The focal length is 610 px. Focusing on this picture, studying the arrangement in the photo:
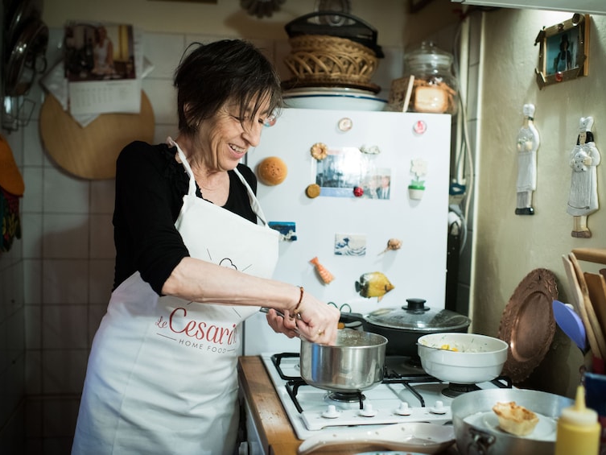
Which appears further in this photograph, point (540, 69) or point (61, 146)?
point (61, 146)

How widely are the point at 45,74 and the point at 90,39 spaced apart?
216mm

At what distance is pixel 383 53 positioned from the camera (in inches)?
94.6

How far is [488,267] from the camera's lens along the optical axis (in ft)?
6.36

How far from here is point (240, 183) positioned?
1604mm

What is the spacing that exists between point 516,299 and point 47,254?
173 centimetres

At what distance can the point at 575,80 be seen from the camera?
151cm

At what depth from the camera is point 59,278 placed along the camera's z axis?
7.88 feet

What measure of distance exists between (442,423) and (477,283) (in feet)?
2.75

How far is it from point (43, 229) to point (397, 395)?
1.60m

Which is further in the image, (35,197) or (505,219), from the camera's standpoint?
(35,197)

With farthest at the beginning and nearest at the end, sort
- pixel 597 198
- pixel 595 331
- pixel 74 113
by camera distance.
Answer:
pixel 74 113 → pixel 597 198 → pixel 595 331

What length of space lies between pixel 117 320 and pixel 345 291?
2.35 feet

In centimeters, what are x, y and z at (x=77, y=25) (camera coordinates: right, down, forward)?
(-85, -76, 230)

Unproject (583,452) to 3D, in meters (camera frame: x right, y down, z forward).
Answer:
(0.37, 0.29, 0.80)

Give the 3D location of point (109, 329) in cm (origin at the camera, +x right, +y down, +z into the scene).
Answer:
(-44, 23, 139)

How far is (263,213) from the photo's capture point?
5.48 ft

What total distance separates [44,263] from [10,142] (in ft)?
1.61

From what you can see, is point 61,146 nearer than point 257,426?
No

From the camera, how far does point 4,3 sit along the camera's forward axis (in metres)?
2.11

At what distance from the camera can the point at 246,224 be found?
4.77ft

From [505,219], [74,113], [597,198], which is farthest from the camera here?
[74,113]

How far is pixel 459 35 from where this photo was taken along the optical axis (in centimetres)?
210
